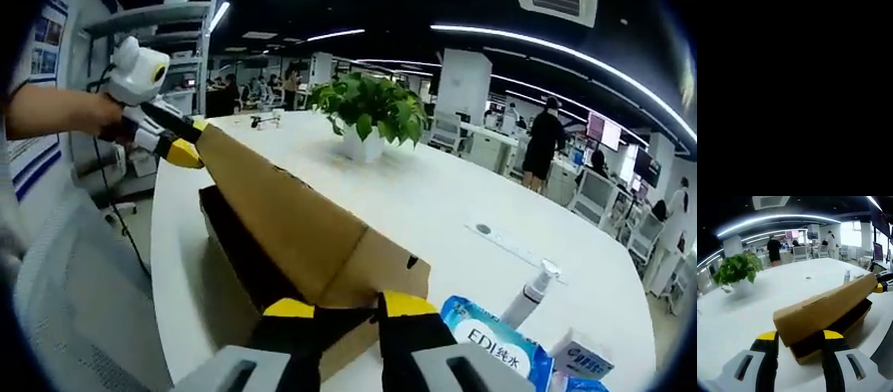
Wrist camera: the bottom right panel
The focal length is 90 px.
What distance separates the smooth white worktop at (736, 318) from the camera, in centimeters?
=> Approximately 35.8 centimeters
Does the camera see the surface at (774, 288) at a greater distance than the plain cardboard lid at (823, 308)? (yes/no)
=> Yes
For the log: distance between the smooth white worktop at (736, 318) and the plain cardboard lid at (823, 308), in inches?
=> Approximately 17.4 inches
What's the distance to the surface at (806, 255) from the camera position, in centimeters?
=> Approximately 268.1 centimeters
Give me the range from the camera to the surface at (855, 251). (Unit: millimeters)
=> Approximately 3652 millimeters
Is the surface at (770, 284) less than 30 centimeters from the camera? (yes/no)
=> No
